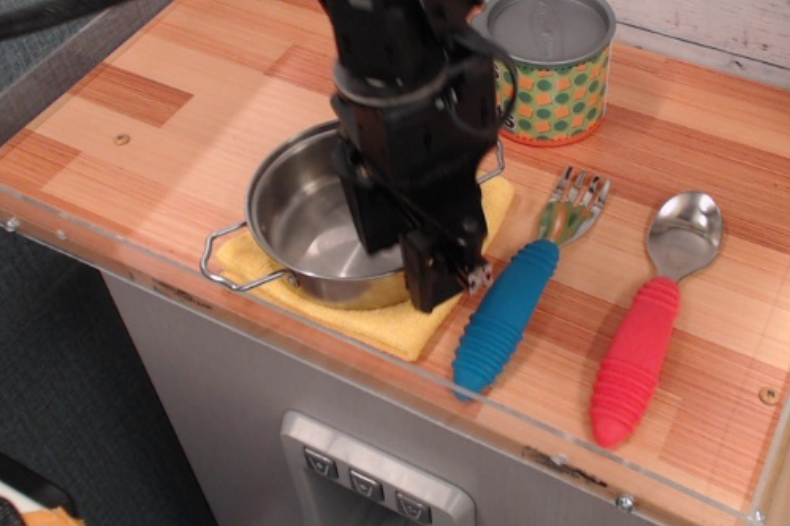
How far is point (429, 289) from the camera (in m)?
0.365
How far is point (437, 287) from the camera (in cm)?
38.2
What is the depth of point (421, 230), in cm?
35.5
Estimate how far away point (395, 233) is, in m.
0.419
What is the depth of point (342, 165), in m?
0.386
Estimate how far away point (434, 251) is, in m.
0.352
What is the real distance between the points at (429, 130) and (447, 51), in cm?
2.9
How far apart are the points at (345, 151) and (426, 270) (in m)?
0.065
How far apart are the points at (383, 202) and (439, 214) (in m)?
0.067
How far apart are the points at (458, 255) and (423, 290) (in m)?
0.026
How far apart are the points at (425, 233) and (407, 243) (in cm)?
0.7
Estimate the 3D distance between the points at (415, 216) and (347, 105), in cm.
5.6
